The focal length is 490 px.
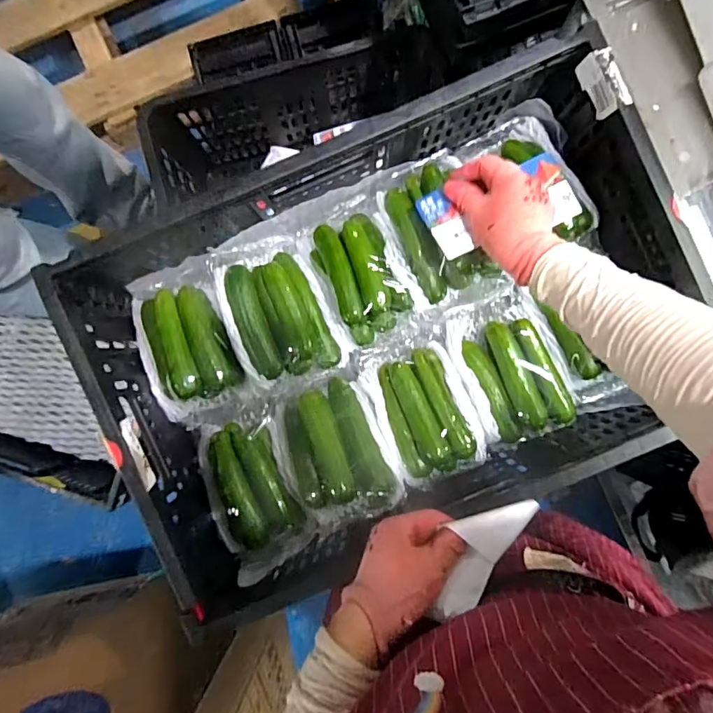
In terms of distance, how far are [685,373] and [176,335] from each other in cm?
48.0

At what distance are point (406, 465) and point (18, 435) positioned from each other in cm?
115.8

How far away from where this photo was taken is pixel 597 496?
43.41 inches

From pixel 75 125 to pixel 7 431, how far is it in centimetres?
80.2

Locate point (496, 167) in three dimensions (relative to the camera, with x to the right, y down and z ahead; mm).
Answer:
(135, -183, 466)

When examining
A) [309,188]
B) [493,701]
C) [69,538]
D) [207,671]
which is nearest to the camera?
[493,701]

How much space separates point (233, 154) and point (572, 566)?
877mm

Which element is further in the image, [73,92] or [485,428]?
[73,92]

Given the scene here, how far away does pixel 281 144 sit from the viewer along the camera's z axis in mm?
941

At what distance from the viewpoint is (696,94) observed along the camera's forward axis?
1.565 feet

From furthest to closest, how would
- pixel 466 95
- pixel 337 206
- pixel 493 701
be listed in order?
pixel 337 206
pixel 466 95
pixel 493 701

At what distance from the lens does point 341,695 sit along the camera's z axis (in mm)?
348

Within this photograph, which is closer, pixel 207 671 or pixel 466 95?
pixel 466 95

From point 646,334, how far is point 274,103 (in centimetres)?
75.0

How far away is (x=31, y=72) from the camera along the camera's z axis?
2.515ft

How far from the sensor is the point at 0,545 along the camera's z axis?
139.5 cm

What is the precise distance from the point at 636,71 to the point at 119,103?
1112mm

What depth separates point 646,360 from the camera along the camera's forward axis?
1.140ft

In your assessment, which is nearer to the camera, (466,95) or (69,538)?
(466,95)

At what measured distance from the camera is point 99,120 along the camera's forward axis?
1.138 meters

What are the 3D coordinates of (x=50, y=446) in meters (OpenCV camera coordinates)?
(-0.762, 0.223, 1.241)

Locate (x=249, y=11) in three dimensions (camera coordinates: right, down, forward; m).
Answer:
(-0.245, -0.791, 1.107)

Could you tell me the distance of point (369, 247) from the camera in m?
0.557
